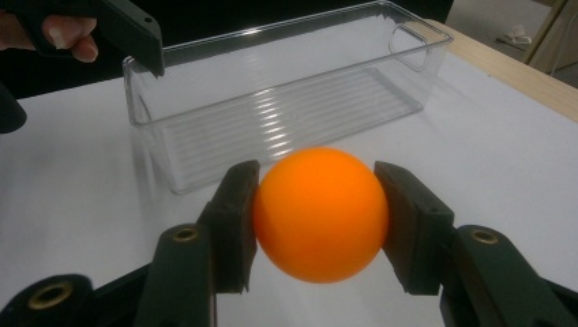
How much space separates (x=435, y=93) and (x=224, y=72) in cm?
22.2

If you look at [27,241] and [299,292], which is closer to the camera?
[299,292]

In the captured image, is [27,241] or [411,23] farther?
[411,23]

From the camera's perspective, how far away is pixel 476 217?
214 mm

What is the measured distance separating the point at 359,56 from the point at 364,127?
10.6 centimetres

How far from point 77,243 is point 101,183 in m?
0.06

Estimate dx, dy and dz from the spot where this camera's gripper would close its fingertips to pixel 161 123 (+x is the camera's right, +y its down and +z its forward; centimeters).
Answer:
(-8.8, -3.2, 7.2)

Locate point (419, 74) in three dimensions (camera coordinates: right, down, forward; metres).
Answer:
(0.114, -0.078, 0.259)

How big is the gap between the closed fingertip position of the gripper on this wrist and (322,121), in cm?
14.7

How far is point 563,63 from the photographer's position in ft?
5.03

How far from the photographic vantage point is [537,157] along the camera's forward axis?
0.825 feet

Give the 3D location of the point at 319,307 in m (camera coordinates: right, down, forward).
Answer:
(0.019, 0.086, 0.176)

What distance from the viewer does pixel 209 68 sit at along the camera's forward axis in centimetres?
27.2

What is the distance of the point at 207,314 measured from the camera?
0.05 metres

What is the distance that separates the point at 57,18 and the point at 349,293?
0.676 feet

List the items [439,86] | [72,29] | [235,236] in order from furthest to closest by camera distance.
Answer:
[439,86], [72,29], [235,236]

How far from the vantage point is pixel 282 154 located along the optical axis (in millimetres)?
261

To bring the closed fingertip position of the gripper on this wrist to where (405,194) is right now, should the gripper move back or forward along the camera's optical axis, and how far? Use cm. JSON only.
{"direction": "back", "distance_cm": 3.8}

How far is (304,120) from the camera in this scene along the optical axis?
242 mm

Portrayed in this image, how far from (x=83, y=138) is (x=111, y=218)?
112 mm

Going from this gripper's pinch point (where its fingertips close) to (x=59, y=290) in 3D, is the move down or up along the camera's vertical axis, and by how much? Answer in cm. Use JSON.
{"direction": "down", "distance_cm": 1.7}

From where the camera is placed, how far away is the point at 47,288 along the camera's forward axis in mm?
53

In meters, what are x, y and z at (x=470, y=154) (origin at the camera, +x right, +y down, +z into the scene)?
(0.159, -0.007, 0.256)

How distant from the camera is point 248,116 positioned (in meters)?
0.21

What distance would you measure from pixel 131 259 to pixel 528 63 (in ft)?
6.08

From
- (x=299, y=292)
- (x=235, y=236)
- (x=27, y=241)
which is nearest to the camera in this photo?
(x=235, y=236)
